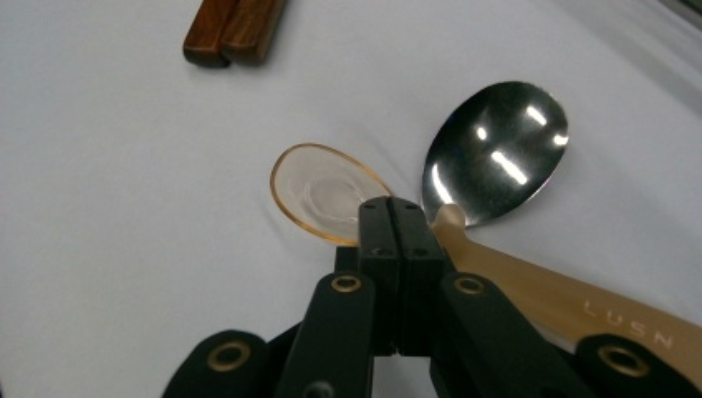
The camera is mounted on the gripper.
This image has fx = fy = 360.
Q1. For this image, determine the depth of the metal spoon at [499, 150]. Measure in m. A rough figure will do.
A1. About 0.11 meters.

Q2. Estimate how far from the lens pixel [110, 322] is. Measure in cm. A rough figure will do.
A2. Its depth is about 11 centimeters.

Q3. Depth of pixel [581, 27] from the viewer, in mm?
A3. That's 138 millimeters.

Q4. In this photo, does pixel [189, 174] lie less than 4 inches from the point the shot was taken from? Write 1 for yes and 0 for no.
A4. 0

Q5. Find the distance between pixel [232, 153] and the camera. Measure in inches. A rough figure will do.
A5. About 5 inches from the camera.

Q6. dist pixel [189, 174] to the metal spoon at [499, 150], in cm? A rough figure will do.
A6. I get 11 centimeters.

